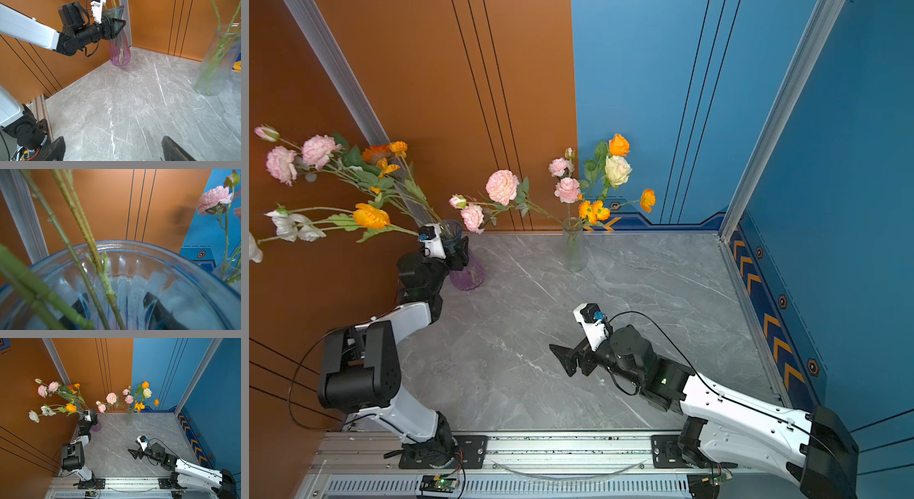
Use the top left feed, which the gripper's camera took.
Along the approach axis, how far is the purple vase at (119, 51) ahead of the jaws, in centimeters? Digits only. 40.5
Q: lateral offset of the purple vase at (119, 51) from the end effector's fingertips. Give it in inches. right by 1.4
